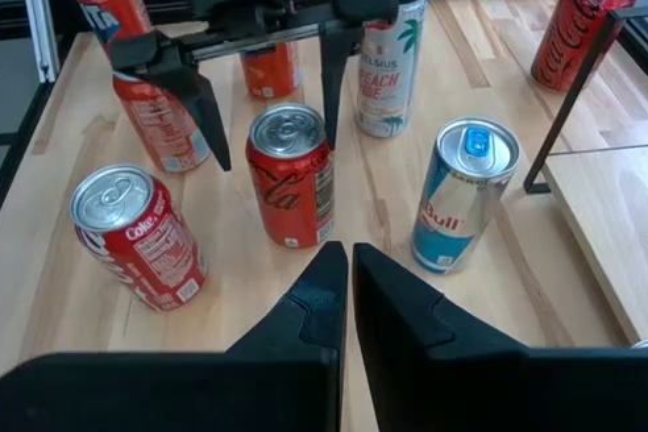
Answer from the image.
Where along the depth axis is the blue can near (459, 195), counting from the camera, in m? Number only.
0.274
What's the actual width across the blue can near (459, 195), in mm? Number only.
48
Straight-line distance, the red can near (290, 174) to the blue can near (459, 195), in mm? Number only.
113
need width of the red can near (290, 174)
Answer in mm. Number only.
59
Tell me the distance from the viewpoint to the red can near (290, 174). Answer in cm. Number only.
29.7
